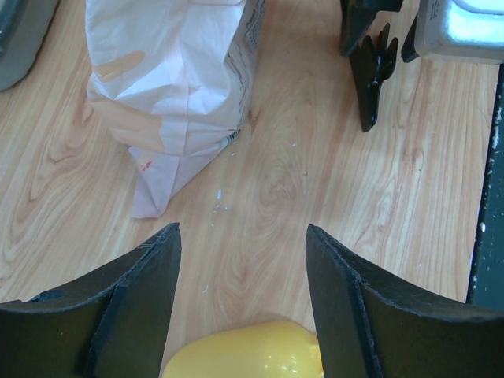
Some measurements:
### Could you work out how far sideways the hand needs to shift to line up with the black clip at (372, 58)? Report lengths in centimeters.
It's 10.8cm to the right.

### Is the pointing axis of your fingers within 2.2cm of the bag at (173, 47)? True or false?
False

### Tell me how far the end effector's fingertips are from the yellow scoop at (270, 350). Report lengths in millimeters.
roughly 130mm

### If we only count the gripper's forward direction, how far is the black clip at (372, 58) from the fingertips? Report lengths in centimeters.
Still 18.8cm.

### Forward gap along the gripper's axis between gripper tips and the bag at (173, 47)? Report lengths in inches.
3.1in more.

